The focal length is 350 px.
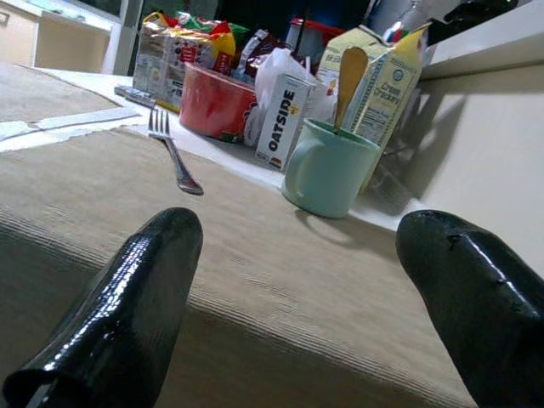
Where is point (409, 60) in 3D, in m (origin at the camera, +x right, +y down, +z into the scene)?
(0.178, -0.179, 0.438)

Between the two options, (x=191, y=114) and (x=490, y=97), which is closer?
(x=490, y=97)

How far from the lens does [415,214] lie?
3.75 inches

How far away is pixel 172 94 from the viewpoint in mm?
571

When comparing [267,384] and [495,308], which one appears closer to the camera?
[495,308]

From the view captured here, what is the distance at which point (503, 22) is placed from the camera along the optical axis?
1.053 feet

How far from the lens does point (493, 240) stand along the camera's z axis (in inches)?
2.86

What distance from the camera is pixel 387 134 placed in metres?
0.485

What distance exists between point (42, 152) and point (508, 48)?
40.5cm

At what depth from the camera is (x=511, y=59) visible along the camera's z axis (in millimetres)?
331

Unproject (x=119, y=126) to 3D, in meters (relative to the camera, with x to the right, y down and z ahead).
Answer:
(-0.172, -0.083, 0.387)

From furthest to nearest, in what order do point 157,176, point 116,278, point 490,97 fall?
1. point 490,97
2. point 157,176
3. point 116,278

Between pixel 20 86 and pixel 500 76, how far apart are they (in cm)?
52.6

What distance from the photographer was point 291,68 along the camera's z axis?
444 millimetres

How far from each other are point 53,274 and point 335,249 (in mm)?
194

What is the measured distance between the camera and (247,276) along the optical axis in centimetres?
19.6

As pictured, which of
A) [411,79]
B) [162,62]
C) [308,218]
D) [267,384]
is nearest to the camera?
[267,384]

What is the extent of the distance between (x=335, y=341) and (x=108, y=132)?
298 millimetres

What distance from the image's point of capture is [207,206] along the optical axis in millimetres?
268

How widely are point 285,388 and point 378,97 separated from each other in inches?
15.38

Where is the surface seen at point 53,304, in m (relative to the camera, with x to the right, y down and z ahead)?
(-0.110, 0.053, 0.173)

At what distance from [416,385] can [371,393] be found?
2.3cm

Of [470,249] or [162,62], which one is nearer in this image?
[470,249]
